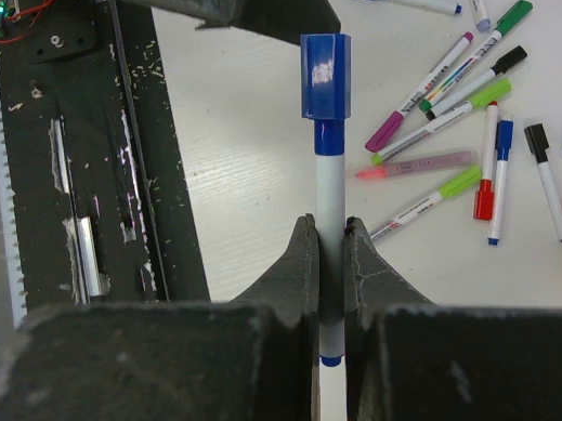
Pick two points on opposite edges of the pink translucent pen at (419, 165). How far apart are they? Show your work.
Actual span ≈ 10.3 cm
Edges: (355, 175), (474, 157)
Span in pixels = sqrt((474 - 355)^2 + (175 - 157)^2) = 120 px
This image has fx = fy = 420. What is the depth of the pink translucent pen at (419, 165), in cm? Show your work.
Distance from the camera = focal length * actual span / span in pixels = 420 * 10.3 / 120 = 36.0 cm
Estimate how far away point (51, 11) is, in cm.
40.0
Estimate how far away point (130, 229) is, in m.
0.372
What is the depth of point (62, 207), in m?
0.374
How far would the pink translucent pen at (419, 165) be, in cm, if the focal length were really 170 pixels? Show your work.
Distance from the camera = focal length * actual span / span in pixels = 170 * 10.3 / 120 = 14.6 cm
